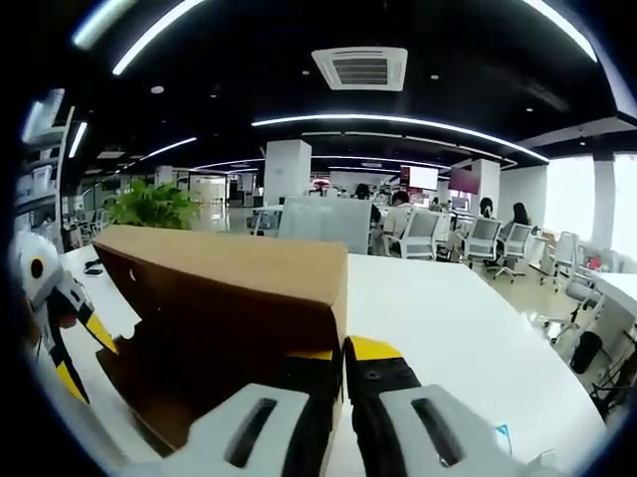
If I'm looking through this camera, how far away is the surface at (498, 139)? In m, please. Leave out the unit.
2.85

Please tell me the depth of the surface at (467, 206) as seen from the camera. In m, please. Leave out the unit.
2.92

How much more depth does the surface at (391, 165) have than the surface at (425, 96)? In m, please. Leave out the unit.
2.48

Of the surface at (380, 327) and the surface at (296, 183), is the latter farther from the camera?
Yep

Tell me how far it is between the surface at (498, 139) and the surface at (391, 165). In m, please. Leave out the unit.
2.72

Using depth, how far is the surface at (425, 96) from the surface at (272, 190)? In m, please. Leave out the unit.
4.09

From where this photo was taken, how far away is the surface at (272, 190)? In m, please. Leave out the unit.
5.07

